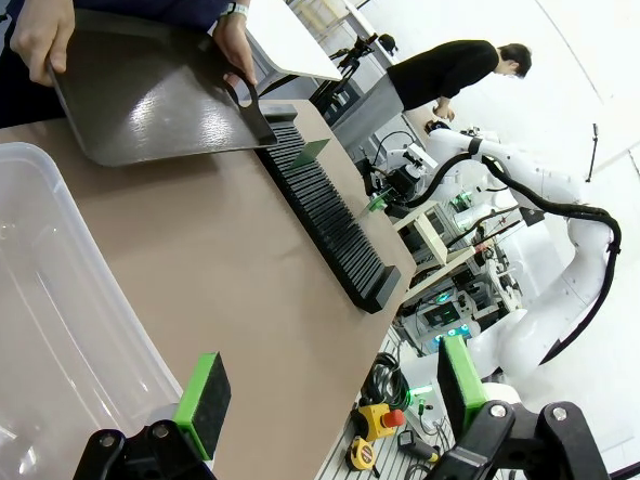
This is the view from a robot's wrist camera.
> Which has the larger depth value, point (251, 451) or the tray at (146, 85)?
It's the tray at (146, 85).
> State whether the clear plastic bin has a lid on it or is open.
Open, no lid
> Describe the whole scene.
A workbench in a lab is seen at a tilt from a gripper with green-and-black fingertips. One person holds a dark tray over the bench, near a clear plastic bin and a black slotted rack. Behind it are a white robot arm, assorted equipment and another person dressed in a black top.
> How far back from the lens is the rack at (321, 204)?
33.3 inches from the camera.
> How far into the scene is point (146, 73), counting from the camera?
Around 20.0 inches.
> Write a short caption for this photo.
Robot gripper's view of a lab workbench
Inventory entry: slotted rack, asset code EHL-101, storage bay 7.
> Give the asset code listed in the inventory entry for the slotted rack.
The asset code listed for the slotted rack is EHL-101.
